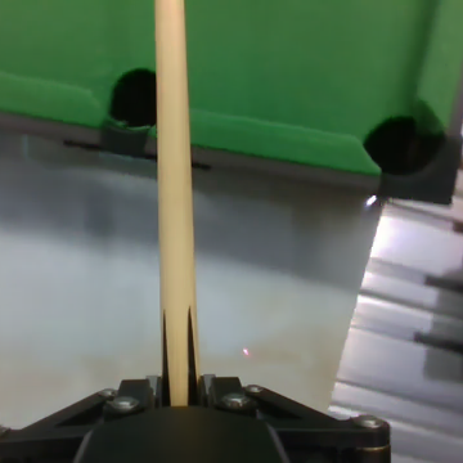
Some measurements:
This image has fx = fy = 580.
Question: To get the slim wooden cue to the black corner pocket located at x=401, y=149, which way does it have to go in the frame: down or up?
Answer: up

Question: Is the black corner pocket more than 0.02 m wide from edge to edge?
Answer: yep

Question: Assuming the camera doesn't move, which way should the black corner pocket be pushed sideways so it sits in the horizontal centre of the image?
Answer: left

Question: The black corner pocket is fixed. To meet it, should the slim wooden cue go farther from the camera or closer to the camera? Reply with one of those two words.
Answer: farther

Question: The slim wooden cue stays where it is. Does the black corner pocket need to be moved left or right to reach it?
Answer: left

